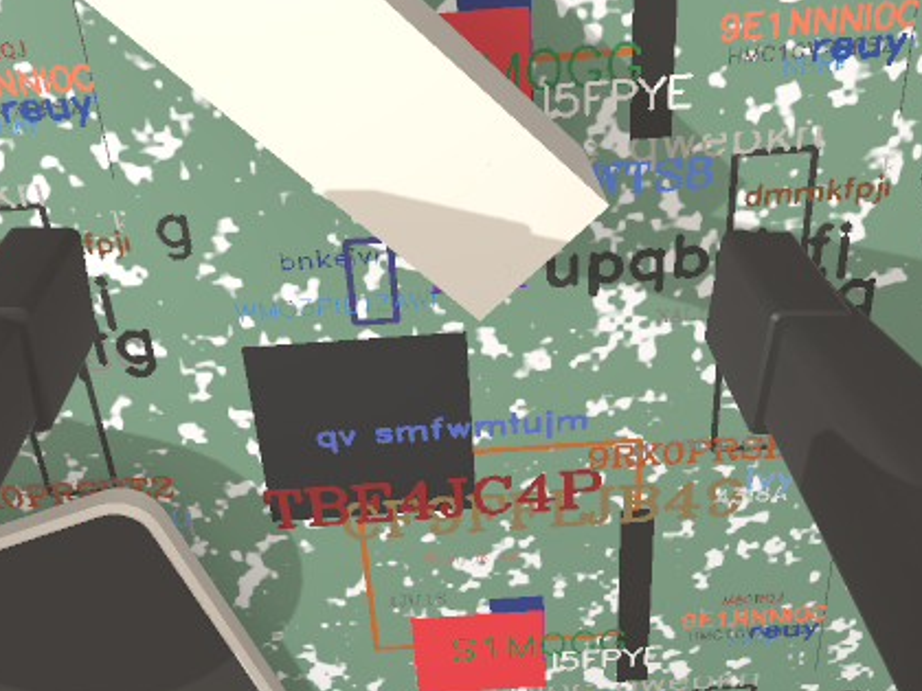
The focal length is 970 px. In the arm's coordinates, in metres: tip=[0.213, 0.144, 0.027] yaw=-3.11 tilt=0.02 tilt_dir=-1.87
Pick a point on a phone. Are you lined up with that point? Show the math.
Phone: at (102, 632)
Where the gripper would land: (400, 190)
Offset right in the image: about -0.073 m
Offset up in the image: about -0.127 m
Image right, in the arm's axes = (cos(yaw), sin(yaw)) = (cos(-3.11), sin(-3.11)) = (-1.000, -0.032)
Image up, in the arm's axes = (-sin(yaw), cos(yaw)) = (0.032, -1.000)
Move = offset right * image right + offset up * image up = -0.073 * (-1.000, -0.032) + (-0.127) * (0.032, -1.000) = (0.069, 0.129) m
New position = tip + move = (0.213, 0.144) + (0.069, 0.129) = (0.282, 0.273) m
Distance to move = sqrt(0.069^2 + 0.129^2) = 0.146 m
Lined up (within 0.02 m)? 0.146 >= 0.02, so no
